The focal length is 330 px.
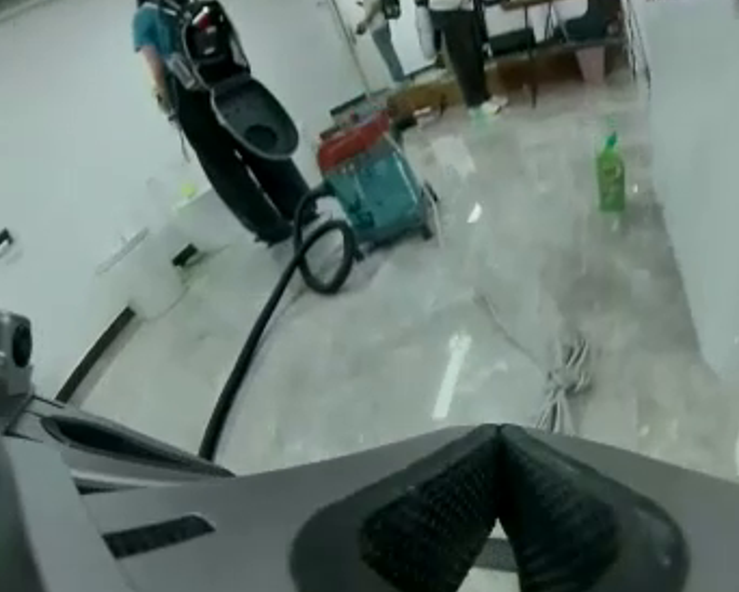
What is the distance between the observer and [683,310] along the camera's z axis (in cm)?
47.4

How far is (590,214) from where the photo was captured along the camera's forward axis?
83.8cm

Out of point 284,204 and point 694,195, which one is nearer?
point 694,195

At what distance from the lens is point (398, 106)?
3489mm

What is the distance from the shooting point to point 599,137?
1.192 m

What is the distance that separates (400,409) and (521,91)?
3.051 m

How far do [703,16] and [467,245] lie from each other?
890mm

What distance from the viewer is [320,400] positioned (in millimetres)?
888

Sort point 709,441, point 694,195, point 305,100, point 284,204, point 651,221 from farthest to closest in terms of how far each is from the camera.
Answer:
point 305,100 → point 284,204 → point 651,221 → point 694,195 → point 709,441

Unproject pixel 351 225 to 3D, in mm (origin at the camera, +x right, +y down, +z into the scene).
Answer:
(-78, -269, 1305)

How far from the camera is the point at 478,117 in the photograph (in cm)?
229.8

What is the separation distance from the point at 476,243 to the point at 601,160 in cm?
48.3

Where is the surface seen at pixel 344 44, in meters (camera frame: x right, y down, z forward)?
(-0.621, -3.562, 4.186)

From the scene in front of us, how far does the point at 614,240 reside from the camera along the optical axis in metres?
0.713

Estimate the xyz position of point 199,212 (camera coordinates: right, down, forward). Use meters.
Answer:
(-1.307, -0.589, 2.521)

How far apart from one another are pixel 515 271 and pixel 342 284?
2.095 feet

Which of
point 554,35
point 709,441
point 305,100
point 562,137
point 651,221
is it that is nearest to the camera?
point 709,441

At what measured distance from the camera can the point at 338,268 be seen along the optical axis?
1.244m

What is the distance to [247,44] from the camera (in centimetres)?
318.9

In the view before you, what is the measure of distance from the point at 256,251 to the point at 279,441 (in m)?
1.522

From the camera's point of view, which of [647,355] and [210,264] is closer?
[647,355]

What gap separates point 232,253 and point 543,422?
7.722 feet

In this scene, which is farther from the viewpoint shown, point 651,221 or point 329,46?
point 329,46
